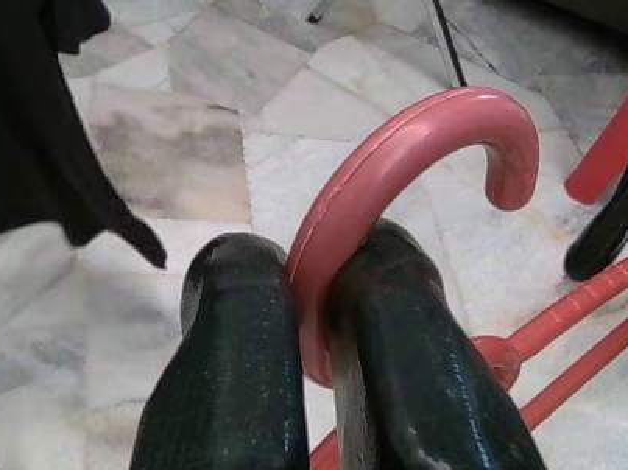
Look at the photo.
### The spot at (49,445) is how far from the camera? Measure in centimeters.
84.9 cm

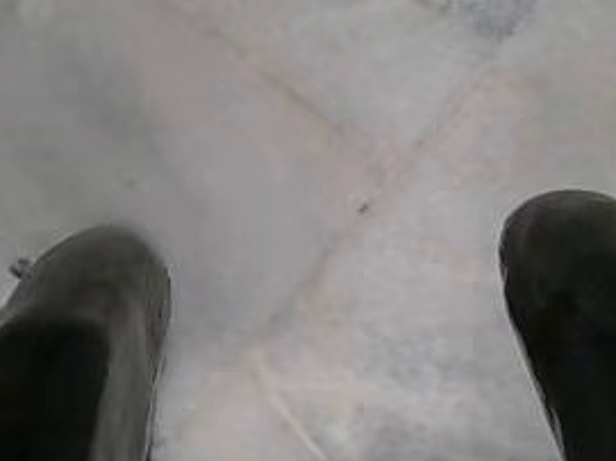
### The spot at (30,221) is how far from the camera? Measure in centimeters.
60.1 cm

